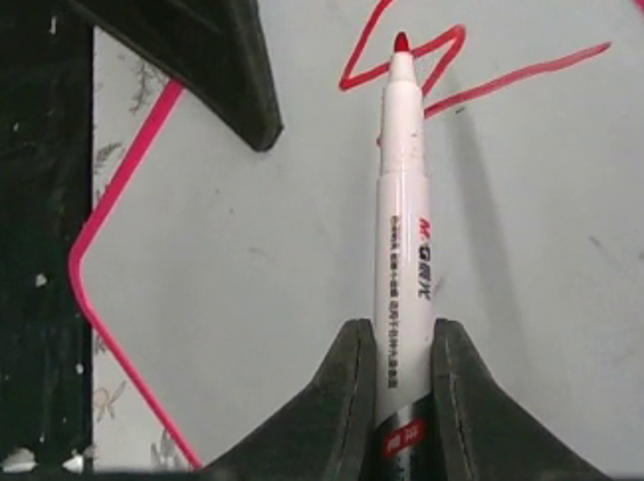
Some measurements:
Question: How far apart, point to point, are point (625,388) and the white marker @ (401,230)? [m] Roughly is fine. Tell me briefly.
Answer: ~0.09 meters

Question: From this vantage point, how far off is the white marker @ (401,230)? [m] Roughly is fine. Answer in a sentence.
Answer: I'd say 0.13 meters.

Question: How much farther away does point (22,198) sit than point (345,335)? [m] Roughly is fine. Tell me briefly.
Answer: About 0.31 meters.

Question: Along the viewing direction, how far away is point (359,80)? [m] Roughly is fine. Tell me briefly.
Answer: 0.22 meters.

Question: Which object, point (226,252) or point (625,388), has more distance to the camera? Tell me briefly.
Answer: Point (226,252).

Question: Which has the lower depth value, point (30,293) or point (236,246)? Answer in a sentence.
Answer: Point (236,246) is the nearer one.

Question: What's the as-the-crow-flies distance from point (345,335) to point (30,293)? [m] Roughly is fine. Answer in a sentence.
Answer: It comes to 0.33 meters.

